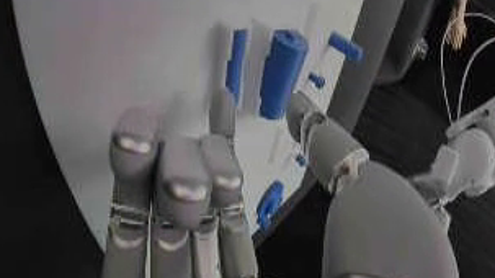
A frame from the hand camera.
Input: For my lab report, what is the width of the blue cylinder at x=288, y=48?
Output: The blue cylinder at x=288, y=48: about 2.6 centimetres.
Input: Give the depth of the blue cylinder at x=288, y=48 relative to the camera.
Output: I'd estimate 15.1 centimetres.
